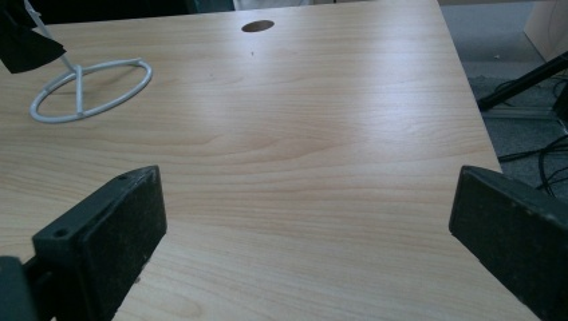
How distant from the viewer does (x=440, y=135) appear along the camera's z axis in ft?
0.68

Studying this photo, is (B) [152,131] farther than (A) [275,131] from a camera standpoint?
Yes

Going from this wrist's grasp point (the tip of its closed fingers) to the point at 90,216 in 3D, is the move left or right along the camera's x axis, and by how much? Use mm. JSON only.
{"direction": "left", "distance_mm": 50}

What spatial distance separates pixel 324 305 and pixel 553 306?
0.09 metres

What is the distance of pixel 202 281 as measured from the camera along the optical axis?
0.15m

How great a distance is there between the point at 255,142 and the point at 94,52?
383 millimetres

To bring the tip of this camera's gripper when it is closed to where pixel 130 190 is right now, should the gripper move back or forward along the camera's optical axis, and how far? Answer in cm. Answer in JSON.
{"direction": "back", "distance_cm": 3.9}

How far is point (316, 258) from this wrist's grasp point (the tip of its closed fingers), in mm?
61

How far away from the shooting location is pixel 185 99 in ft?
0.97

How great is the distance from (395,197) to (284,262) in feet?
0.25

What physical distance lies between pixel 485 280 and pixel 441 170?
7.0cm

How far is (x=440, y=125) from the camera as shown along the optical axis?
21.4 centimetres

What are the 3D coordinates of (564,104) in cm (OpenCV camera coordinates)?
(105.0, -20.7, 108.2)

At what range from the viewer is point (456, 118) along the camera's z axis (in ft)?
0.71

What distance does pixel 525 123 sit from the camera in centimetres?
112.1

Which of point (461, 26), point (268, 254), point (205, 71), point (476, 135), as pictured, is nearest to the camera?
point (268, 254)

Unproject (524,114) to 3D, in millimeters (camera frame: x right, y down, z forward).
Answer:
(950, -181, 1139)

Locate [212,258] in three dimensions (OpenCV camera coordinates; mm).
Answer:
(-39, 55, 161)

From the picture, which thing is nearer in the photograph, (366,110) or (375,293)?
(375,293)

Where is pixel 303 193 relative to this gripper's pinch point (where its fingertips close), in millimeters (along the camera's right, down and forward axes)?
(4, 15, 74)

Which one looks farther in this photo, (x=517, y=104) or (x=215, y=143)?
(x=517, y=104)

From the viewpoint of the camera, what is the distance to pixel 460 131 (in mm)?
207

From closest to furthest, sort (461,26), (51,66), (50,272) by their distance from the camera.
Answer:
(50,272), (51,66), (461,26)

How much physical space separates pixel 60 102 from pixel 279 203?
312 mm

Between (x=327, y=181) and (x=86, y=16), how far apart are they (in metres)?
1.48

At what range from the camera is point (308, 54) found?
1.099ft

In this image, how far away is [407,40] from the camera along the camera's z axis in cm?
32.6
